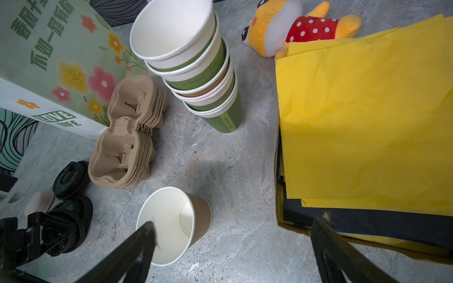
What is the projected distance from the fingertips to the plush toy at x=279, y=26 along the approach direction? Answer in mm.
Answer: 291
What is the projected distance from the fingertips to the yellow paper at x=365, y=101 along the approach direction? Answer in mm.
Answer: 154
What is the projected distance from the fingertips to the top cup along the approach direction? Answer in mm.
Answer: 150
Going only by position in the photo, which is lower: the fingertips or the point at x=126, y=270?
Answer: the point at x=126, y=270
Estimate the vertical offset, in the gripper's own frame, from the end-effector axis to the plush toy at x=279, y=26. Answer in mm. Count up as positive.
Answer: 130
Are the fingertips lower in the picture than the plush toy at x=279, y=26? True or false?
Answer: true
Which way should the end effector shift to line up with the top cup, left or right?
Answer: left
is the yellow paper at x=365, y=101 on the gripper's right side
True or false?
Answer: true
